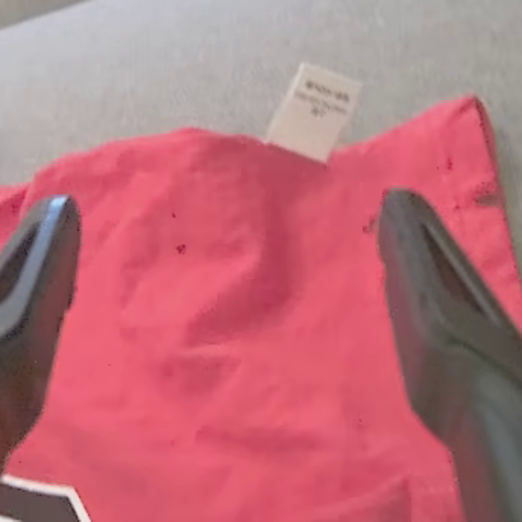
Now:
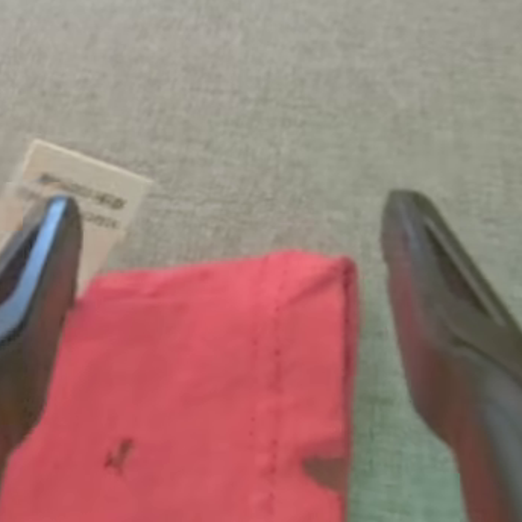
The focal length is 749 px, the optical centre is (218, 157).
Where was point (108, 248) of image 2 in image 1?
[340, 127]
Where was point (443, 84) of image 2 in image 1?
[521, 9]
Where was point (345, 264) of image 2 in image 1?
[476, 101]
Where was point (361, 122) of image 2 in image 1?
[472, 41]
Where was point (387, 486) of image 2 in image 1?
out of view
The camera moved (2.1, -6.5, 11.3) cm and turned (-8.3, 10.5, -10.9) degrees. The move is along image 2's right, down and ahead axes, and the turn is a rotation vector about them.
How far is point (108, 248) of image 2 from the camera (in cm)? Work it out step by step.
In image 1: (340, 127)
Lens distortion: small
Corrected for the turn = (340, 127) rotated by (8.3, -10.5, 10.9) degrees = (217, 29)
Disparity in y = 29 - 248 = -219 px
Pixels from centre = 29 - 157 = -128 px
Depth = (focal length * move down - pixels from centre * move ahead) / disparity = (749 * (-6.5) - (-128) * 11.3) / (-219) = (-4868.5 - (-1446.4)) / (-219) = -3422.1 / (-219) = 15.6 cm
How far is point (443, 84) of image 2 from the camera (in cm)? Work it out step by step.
In image 1: (521, 9)
Lens distortion: small
Corrected for the turn = (521, 9) rotated by (8.3, -10.5, 10.9) degrees = (410, -48)
Disparity in y = -48 - 84 = -132 px
Pixels from centre = -48 - 157 = -205 px
Depth = (focal length * move down - pixels from centre * move ahead) / disparity = (749 * (-6.5) - (-205) * 11.3) / (-132) = (-4868.5 - (-2316.5)) / (-132) = -2552 / (-132) = 19.3 cm
